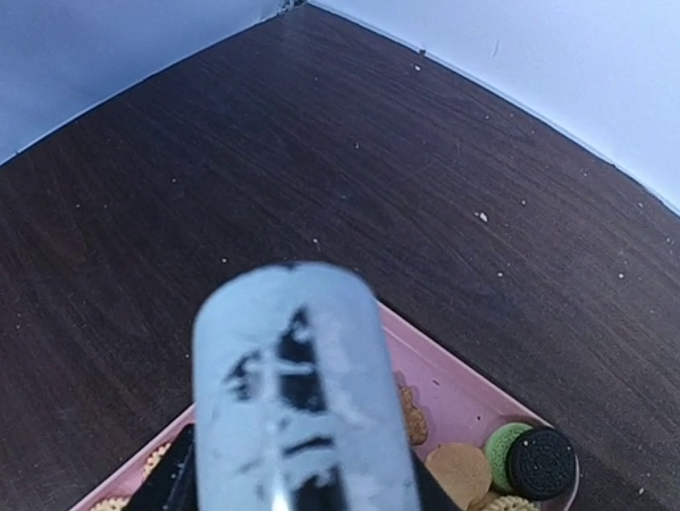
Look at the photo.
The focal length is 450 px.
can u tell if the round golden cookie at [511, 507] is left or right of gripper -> right
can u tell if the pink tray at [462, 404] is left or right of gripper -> right
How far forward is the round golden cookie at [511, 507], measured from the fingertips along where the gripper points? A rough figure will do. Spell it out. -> forty-one millimetres
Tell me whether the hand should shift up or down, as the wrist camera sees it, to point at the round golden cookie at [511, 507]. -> down
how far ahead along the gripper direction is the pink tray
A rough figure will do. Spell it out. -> one hundred fourteen millimetres
